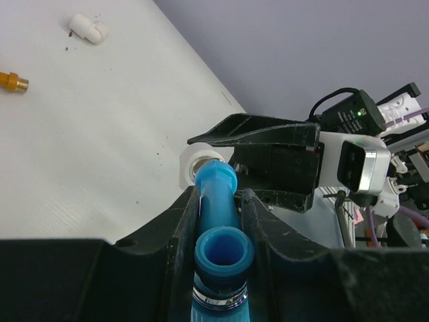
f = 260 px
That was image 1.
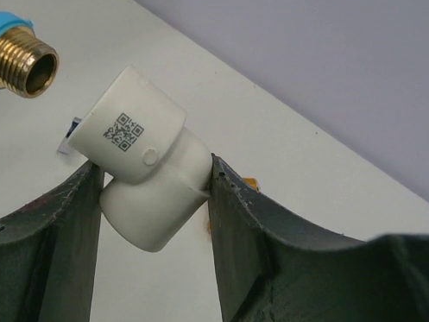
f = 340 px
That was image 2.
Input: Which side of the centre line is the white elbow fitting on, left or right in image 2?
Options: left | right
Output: left
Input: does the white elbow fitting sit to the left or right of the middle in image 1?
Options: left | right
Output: left
